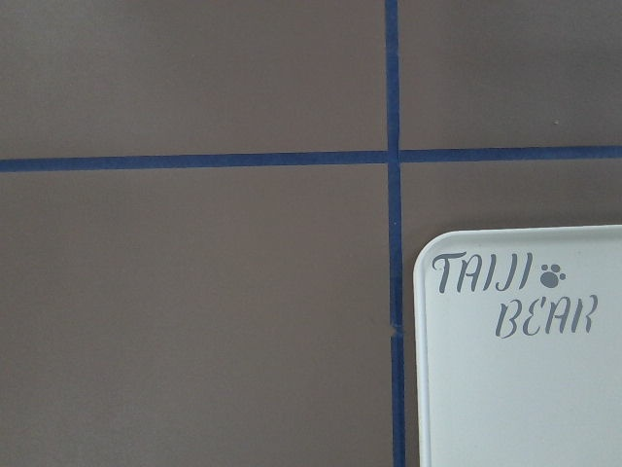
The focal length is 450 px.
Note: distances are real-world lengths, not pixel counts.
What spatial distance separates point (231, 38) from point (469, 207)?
0.228m

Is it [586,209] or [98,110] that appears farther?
[586,209]

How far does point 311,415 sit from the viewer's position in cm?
35.5

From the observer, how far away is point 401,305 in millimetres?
358

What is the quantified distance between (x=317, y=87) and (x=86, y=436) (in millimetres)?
322

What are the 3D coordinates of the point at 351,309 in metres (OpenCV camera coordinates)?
(0.031, 0.058, 0.356)

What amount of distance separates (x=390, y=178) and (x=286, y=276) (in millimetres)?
113

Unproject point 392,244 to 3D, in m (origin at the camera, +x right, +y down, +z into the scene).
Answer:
(0.064, 0.007, 0.357)

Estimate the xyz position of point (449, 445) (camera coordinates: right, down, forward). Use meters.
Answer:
(0.110, 0.166, 0.360)

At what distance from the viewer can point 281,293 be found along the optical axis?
0.353 meters

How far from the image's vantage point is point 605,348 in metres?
0.368

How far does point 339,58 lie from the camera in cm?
35.3

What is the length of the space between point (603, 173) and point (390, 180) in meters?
0.177

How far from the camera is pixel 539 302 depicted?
1.195 ft

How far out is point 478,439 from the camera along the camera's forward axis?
0.361 metres

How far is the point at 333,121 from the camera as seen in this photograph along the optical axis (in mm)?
353

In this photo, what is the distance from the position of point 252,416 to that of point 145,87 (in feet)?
0.874

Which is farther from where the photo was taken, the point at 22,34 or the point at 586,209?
the point at 586,209

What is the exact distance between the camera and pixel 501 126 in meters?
0.362

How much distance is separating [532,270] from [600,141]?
0.120 m
